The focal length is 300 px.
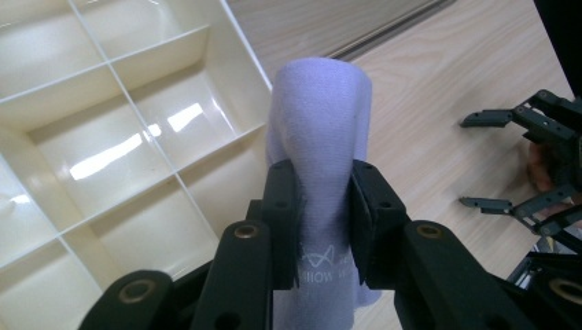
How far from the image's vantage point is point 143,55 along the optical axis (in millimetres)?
159

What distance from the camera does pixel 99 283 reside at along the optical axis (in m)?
0.14

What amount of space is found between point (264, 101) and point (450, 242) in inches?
4.70

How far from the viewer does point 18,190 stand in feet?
0.55

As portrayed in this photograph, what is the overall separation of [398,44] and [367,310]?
9.51 inches

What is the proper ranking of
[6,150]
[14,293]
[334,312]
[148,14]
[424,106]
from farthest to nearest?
[424,106] > [148,14] > [14,293] > [6,150] > [334,312]

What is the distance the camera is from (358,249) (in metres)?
0.09

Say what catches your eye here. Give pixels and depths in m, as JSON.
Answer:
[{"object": "rolled pale lavender cloth", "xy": [316, 129], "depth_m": 0.089}, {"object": "cream divided tray", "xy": [137, 129], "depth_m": 0.193}]

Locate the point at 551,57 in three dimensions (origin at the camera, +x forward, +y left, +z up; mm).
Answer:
(379, -333, 139)

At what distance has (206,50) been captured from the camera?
0.19m

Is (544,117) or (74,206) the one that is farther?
(544,117)

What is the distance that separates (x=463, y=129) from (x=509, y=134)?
7.5 centimetres

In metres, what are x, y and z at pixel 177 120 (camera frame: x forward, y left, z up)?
(0.202, 0.077, 0.031)

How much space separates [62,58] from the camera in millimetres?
181

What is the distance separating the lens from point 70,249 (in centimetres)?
13.5

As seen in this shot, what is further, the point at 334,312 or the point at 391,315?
the point at 391,315

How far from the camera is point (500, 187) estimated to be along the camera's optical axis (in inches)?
12.62
